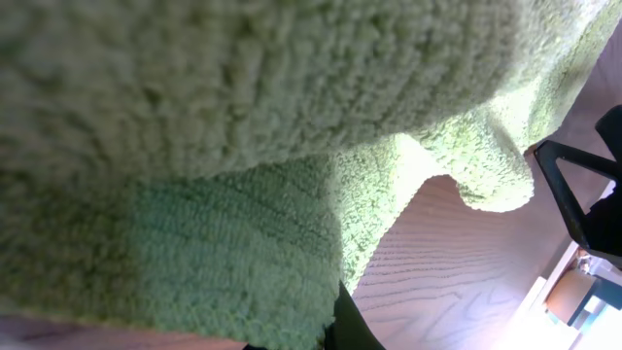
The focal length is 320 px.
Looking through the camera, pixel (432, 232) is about 0.187 metres away.
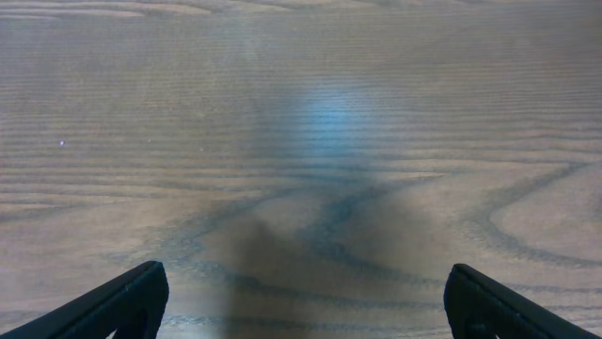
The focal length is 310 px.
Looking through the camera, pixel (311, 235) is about 0.200 metres away.
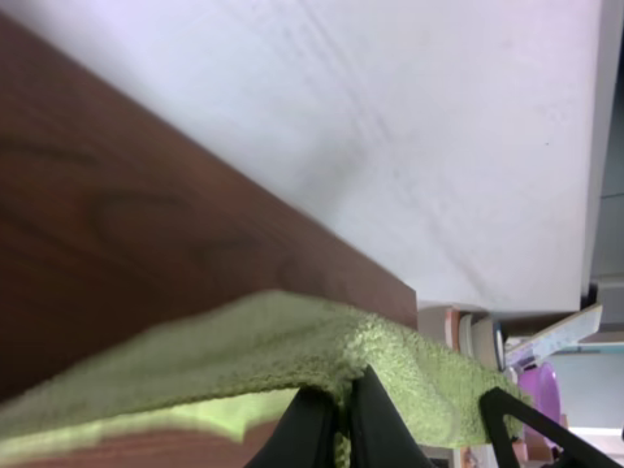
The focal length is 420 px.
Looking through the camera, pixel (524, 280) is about 1.033 metres away.
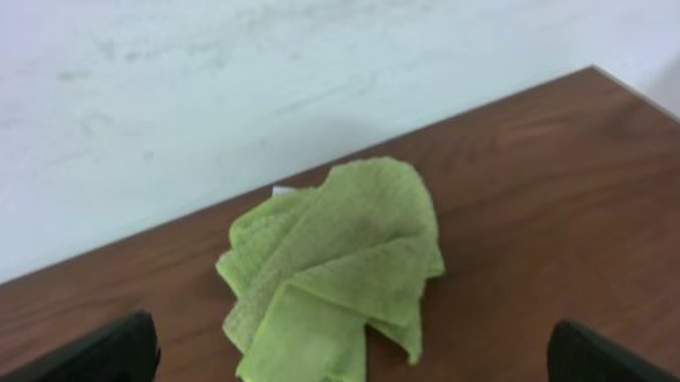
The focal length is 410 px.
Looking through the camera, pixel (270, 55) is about 0.324 metres away.
